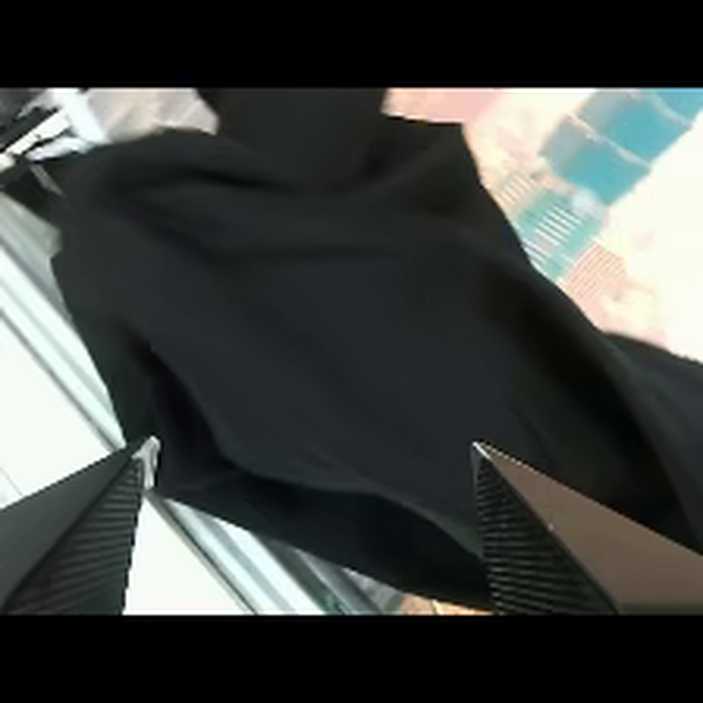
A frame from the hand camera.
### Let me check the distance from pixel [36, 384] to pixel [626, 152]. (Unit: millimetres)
521

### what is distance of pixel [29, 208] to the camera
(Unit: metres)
0.66

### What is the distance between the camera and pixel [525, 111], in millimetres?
595

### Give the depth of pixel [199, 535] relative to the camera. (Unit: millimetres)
575

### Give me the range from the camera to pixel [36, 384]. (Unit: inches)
24

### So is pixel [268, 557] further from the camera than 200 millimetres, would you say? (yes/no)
Yes.

